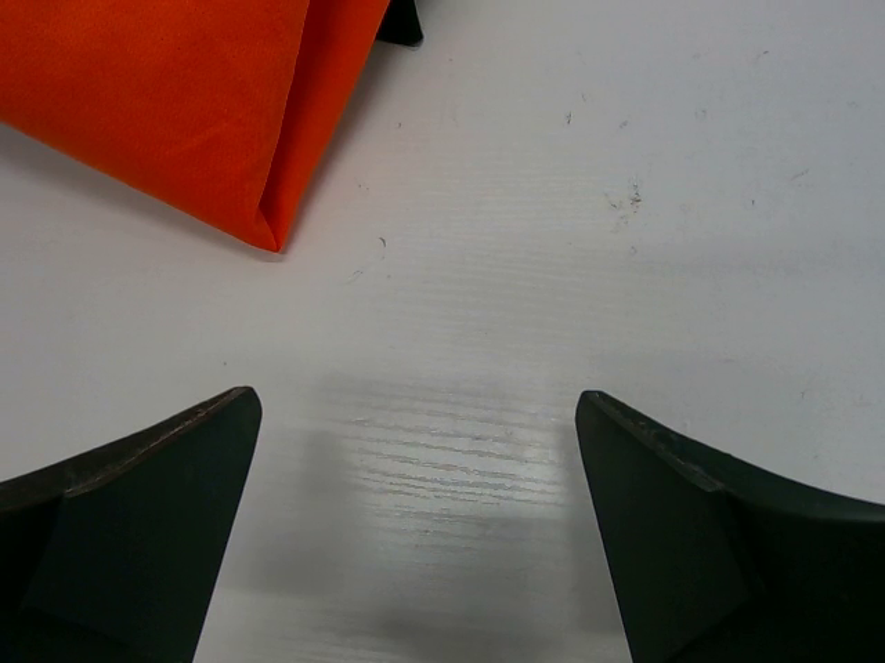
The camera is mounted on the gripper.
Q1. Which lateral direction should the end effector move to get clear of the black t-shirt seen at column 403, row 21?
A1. right

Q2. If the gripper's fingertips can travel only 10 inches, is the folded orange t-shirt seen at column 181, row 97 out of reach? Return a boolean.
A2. false

